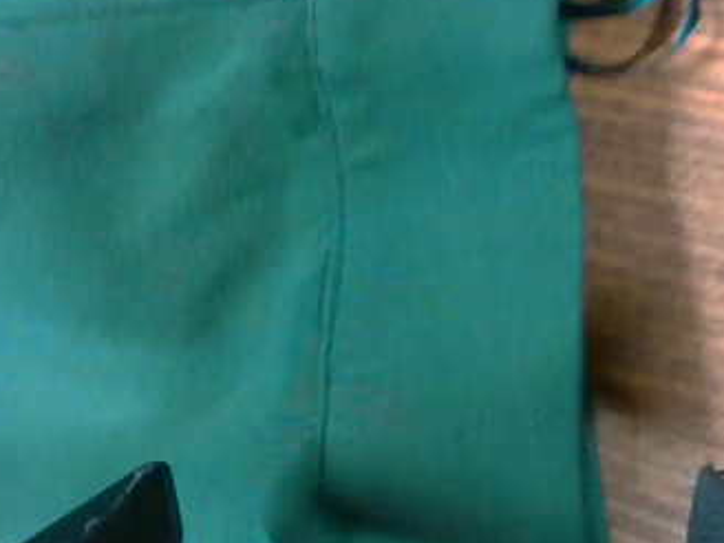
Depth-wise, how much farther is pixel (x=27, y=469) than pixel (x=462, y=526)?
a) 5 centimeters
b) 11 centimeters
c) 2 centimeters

a

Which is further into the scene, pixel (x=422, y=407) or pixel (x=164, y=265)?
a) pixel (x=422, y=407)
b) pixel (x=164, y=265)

b

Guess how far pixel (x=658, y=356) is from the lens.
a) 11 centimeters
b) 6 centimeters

a

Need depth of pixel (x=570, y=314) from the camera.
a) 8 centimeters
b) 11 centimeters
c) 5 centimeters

b

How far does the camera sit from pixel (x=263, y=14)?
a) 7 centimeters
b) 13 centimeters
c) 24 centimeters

b

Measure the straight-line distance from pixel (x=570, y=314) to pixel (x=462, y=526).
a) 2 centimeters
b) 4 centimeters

b

